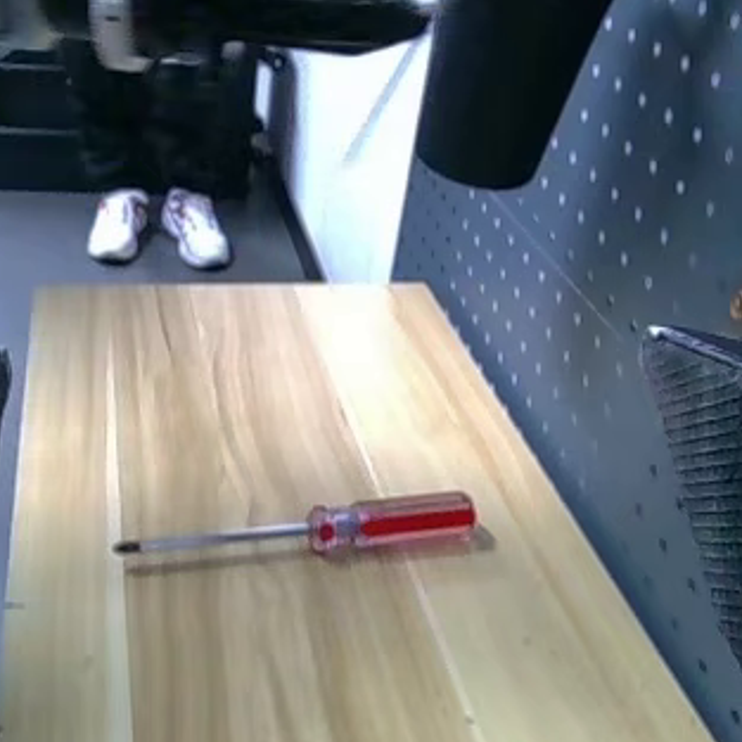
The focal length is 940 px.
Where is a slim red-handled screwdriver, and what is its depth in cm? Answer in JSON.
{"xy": [411, 515], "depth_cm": 45.1}
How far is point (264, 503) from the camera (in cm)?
47.6
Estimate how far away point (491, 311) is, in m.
0.613
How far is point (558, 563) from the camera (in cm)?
45.6
